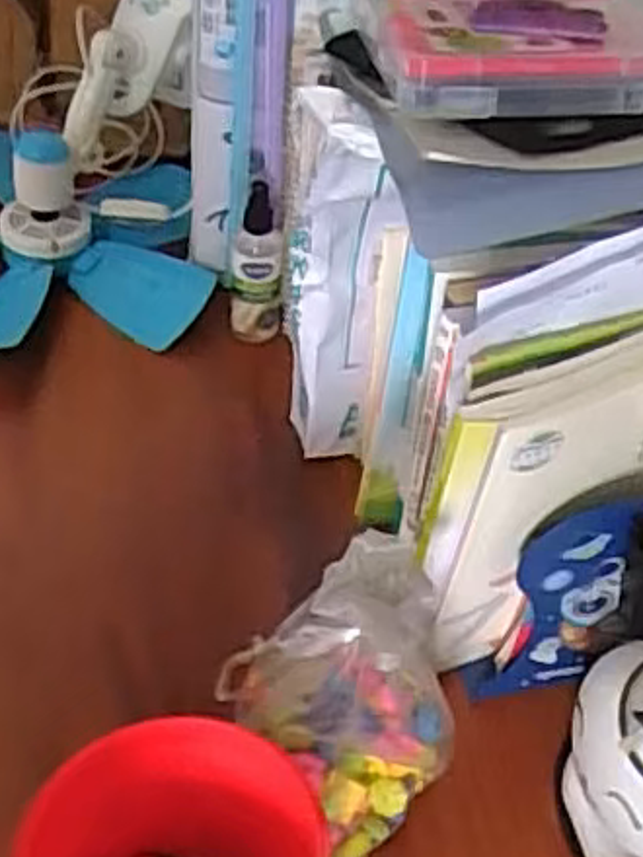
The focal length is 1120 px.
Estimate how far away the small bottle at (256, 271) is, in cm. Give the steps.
Edge pixels: (258, 179), (254, 343)
True size ≈ 13.0 cm
Size in the image = √((258 − 254)² + (343 − 179)²) = 164 px
Depth = focal length × true size ÷ size in the image = 1120 × 13.0 ÷ 164 = 88.8 cm
